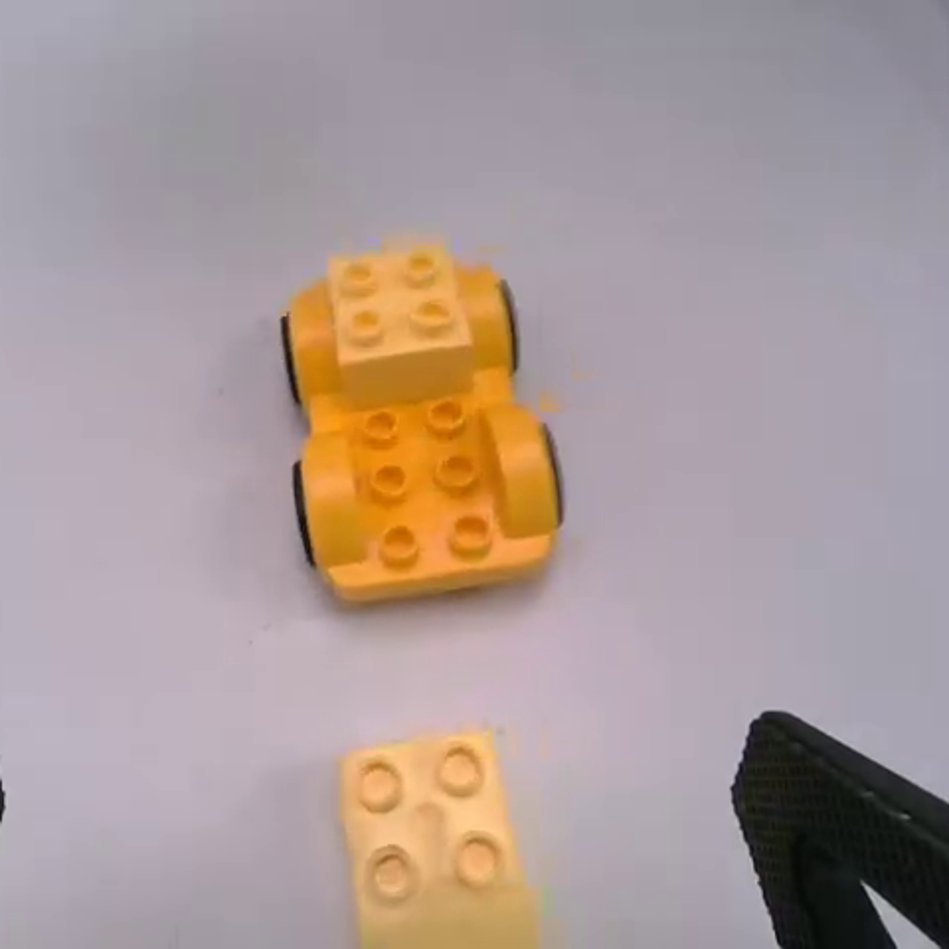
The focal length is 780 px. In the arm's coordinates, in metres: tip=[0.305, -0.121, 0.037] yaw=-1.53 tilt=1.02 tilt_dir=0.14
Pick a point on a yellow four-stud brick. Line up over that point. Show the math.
Yellow four-stud brick: at (437, 908)
Where the gripper would land: (425, 830)
Gap right in the image ≈ 0.001 m
Gap up in the image ≈ -0.013 m
Image right, in the arm's axes = (cos(yaw), sin(yaw)) = (cos(-1.53), sin(-1.53)) = (0.041, -0.999)
Image up, in the arm's axes = (-sin(yaw), cos(yaw)) = (0.999, 0.041)
Move = gap right · image right + gap up · image up = 0.001 · (0.041, -0.999) + (-0.013) · (0.999, 0.041) = (-0.013, -0.002) m
Goal = tip + move = (0.305, -0.121) + (-0.013, -0.002) = (0.292, -0.123) m
Distance to move = √((-0.013)² + (-0.002)²) = 0.013 m
Lined up already (within 0.02 m)? 0.013 < 0.02, so yes
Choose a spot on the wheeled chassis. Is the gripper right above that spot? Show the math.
Wheeled chassis: at (424, 453)
Where the gripper would land: (425, 830)
Gap right in the image ≈ 0.004 m
Gap up in the image ≈ 0.081 m
Image right, in the arm's axes = (cos(yaw), sin(yaw)) = (cos(-1.53), sin(-1.53)) = (0.041, -0.999)
Image up, in the arm's axes = (-sin(yaw), cos(yaw)) = (0.999, 0.041)
Move = gap right · image right + gap up · image up = 0.004 · (0.041, -0.999) + 0.081 · (0.999, 0.041) = (0.081, -0.001) m
Goal = tip + move = (0.305, -0.121) + (0.081, -0.001) = (0.386, -0.122) m
Distance to move = √(0.081² + (-0.001)²) = 0.081 m
Lined up (within 0.02 m)? 0.081 ≥ 0.02, so no
